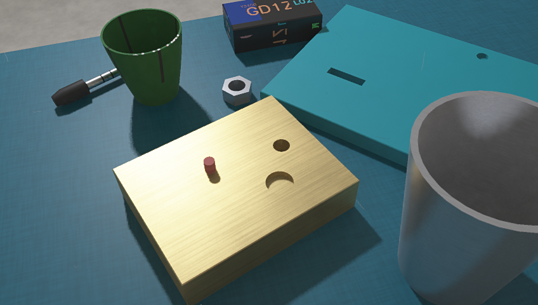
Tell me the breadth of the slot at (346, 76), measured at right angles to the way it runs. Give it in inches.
Around 0.3 in

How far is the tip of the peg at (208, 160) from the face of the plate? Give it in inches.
Around 0.3 in

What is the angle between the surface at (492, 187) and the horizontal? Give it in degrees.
Around 82 degrees

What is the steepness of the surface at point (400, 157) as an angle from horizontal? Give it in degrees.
Around 90 degrees

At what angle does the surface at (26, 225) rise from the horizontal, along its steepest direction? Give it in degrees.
Around 0 degrees

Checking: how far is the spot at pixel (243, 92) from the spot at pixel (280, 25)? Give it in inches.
Around 2.9 in

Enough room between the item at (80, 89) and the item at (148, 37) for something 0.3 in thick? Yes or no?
Yes

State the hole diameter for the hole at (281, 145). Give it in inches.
Around 0.4 in

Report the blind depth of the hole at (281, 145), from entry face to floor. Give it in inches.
Around 0.4 in

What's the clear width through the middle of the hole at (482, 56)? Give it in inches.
Around 0.3 in

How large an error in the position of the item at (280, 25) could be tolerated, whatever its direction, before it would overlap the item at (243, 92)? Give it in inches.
Around 1.5 in

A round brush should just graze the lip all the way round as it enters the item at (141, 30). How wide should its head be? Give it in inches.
Around 2.0 in

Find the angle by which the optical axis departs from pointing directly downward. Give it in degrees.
Around 42 degrees

